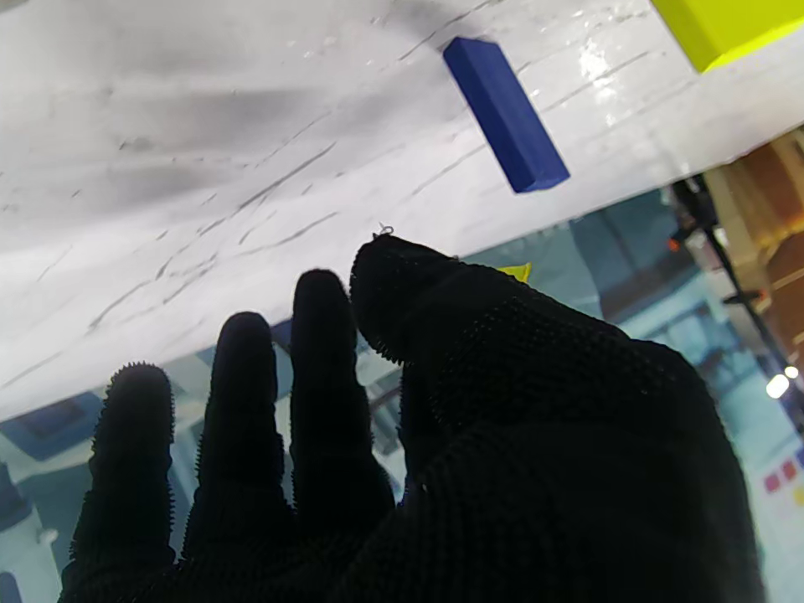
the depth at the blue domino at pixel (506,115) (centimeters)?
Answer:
11.2 cm
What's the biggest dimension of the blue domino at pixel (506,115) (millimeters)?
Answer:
44 mm
